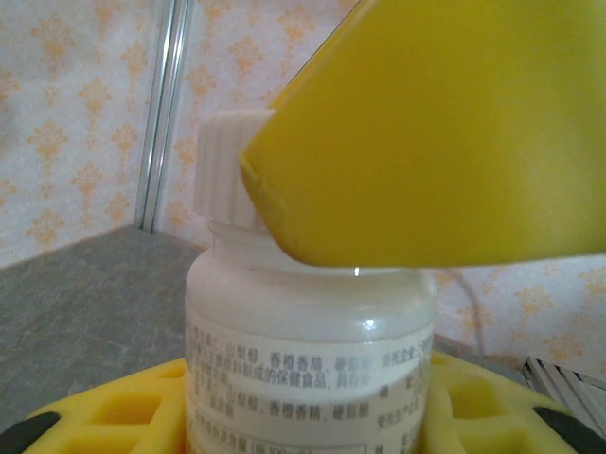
1. The pill bottle @ (312, 321) — depth? (in cm)
Somewhere near 5.2 cm.
2. Can you tell how far the point at (64, 140) is from the camera? (in cm)
It's 50.6 cm away.
3. how far away is the white ribbed cap @ (222, 165) from the camera in this shot
(in cm)
Close to 5.7 cm.
4. Estimate how far the white ribbed cap @ (222, 165) lies from the pill bottle @ (312, 321) in the physical scene. (in cm)
Just about 2.7 cm.
5. Which one is closer up, the point at (573, 45) or the point at (65, 335)?
The point at (573, 45).
6. I'd like to know the distance between the point at (539, 269) and the point at (65, 335). (in cm)
Estimated: 65.5 cm.
7. Quick one: depth of the point at (18, 258)? (in cm)
48.9 cm or so.
